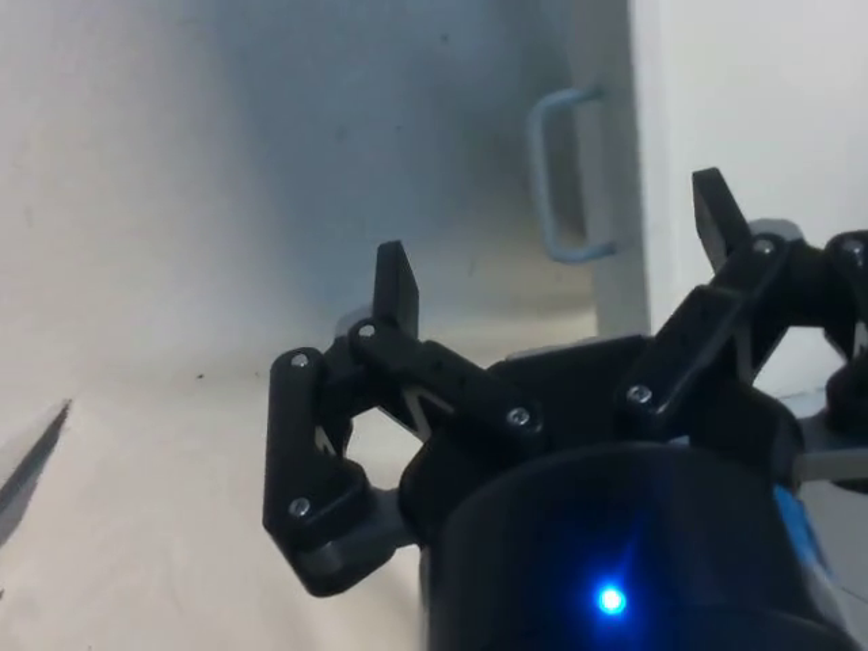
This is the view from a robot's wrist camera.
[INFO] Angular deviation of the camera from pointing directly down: 35°
